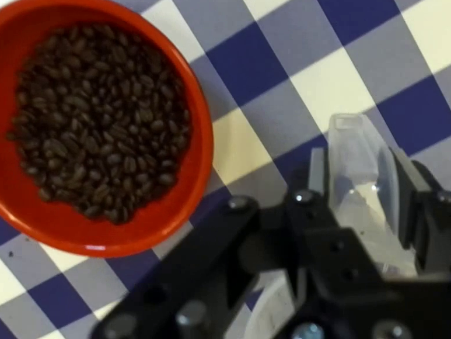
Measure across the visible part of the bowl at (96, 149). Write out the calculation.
Real size ≈ 16.7 cm
Edge pixels: (8, 4), (155, 245)
Size in the image = √((155 - 8)² + (245 - 4)²) = 282 px
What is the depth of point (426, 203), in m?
0.131
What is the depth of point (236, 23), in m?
0.291
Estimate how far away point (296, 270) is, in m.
0.116
